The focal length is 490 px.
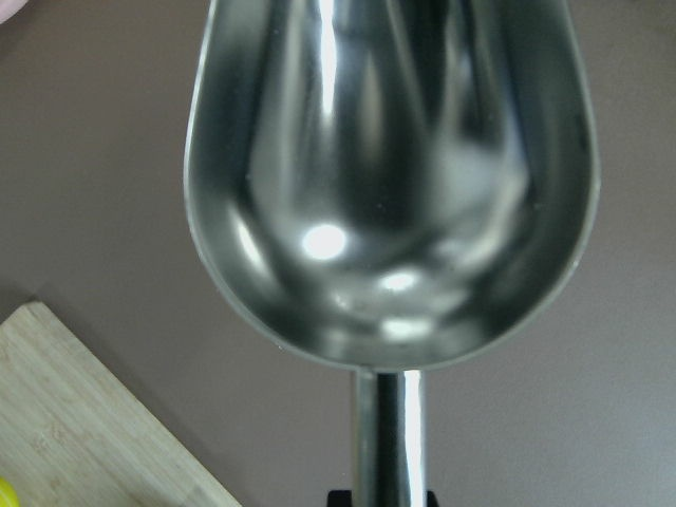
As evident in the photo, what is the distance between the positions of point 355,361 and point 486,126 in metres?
0.074

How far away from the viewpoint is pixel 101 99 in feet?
1.028

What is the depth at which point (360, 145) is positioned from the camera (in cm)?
13.3

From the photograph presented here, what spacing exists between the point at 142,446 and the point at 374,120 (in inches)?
10.73

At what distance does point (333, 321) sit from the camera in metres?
0.121

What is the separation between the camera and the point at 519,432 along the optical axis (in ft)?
1.070

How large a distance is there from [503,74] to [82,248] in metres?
0.284

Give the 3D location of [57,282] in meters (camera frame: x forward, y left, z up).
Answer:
(0.319, 0.184, -0.020)

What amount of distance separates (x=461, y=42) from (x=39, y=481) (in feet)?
1.147

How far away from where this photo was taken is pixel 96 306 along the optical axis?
1.049 ft

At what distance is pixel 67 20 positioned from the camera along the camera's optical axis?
0.310 m

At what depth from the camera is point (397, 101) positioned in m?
0.135

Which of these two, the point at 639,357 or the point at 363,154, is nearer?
the point at 363,154

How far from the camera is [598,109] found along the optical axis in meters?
0.315

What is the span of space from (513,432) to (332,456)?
12.2 centimetres

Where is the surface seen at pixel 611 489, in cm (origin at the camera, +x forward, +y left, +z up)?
(32.9, -18.4, -16.1)

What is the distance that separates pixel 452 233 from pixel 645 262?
0.258 metres

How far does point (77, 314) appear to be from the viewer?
32.0 centimetres

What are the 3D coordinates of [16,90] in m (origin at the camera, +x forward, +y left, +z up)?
(0.312, 0.207, 0.104)

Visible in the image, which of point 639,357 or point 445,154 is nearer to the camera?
point 445,154

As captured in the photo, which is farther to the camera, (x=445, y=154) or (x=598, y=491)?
(x=598, y=491)
